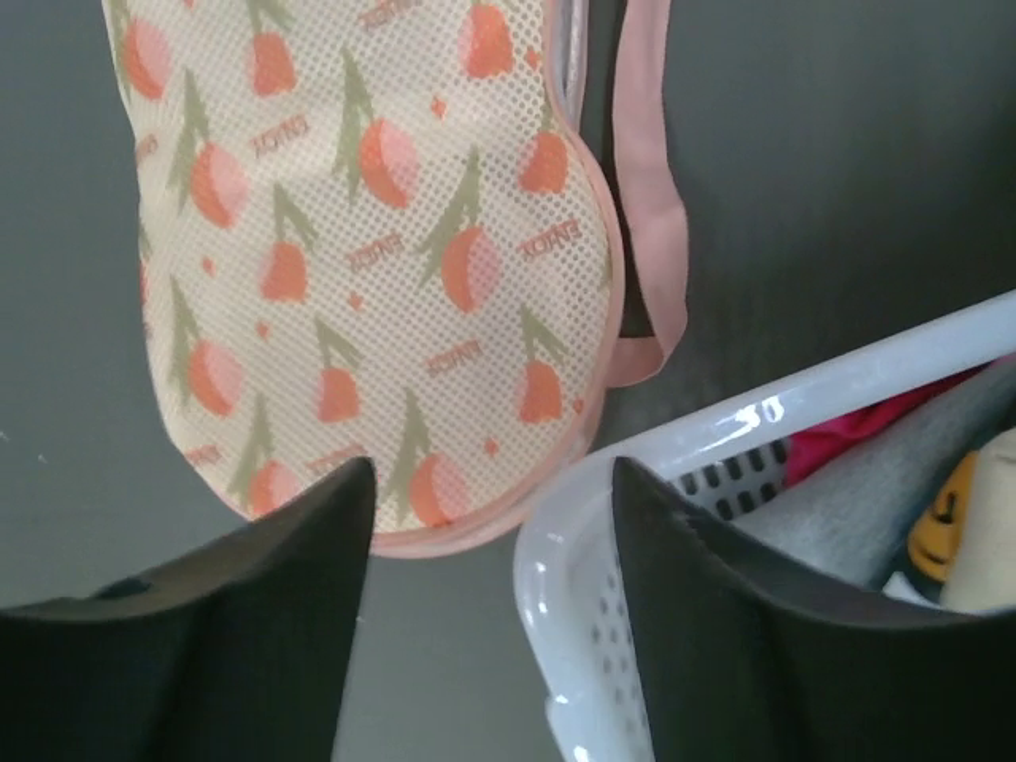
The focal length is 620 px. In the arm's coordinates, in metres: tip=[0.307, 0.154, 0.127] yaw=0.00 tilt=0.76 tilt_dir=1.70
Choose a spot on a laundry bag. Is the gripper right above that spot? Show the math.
Laundry bag: at (383, 257)
Spot straight below the gripper: (521, 414)
Error right in the image ≈ -0.053 m
Error up in the image ≈ 0.057 m
Image right, in the arm's axes = (cos(yaw), sin(yaw)) = (cos(0.00), sin(0.00)) = (1.000, 0.000)
Image up, in the arm's axes = (-sin(yaw), cos(yaw)) = (0.000, 1.000)
Move = error right × image right + error up × image up = -0.053 × (1.000, 0.000) + 0.057 × (0.000, 1.000) = (-0.053, 0.057) m
Target = tip + move = (0.307, 0.154) + (-0.053, 0.057) = (0.254, 0.211) m
Length of the move = √((-0.053)² + 0.057²) = 0.078 m
Lined up (within 0.02 m)? 0.078 ≥ 0.02, so no
